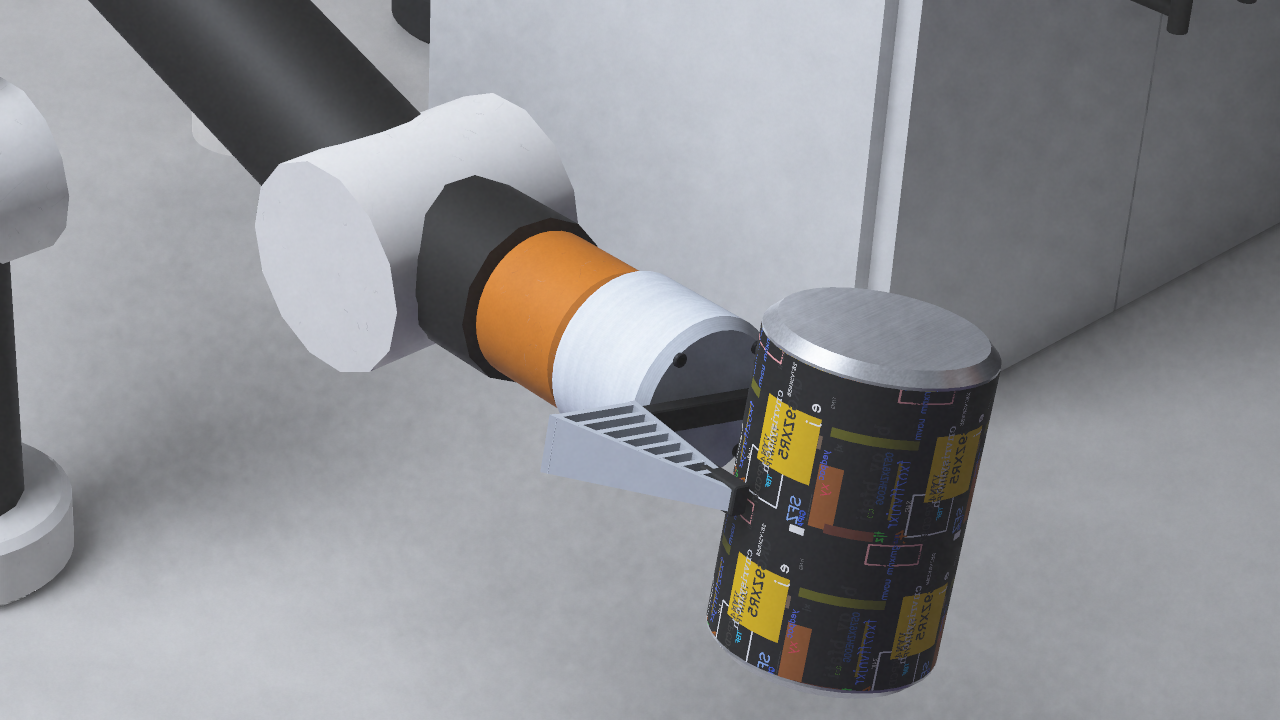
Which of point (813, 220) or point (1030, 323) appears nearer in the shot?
point (813, 220)

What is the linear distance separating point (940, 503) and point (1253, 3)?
0.804 meters

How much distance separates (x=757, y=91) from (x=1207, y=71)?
0.925 ft

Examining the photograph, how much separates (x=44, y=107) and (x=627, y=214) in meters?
0.413

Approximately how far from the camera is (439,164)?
3.480 feet

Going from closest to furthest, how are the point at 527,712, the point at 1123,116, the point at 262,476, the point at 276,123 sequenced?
the point at 276,123 < the point at 527,712 < the point at 262,476 < the point at 1123,116

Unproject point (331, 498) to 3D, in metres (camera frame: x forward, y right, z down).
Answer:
(1.471, -0.151, 0.068)

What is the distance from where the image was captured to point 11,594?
54.26 inches

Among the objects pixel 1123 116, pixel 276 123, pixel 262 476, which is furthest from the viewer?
pixel 1123 116

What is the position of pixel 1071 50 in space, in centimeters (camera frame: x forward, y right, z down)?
(152.0, 21.8, -15.7)

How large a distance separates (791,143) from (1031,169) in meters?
0.135

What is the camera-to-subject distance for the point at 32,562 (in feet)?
4.524

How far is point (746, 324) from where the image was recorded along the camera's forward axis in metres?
0.981

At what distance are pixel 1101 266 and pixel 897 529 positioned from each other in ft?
2.494

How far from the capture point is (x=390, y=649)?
1.371 meters

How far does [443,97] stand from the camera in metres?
1.682

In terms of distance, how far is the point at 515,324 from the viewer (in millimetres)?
1010

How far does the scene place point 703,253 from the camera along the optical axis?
5.143ft

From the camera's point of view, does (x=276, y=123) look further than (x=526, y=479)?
No

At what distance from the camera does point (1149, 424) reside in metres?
1.570

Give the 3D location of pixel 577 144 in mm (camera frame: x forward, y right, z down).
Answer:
(1611, -34, -116)

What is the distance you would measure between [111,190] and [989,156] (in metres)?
0.525

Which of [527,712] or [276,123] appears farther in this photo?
[527,712]
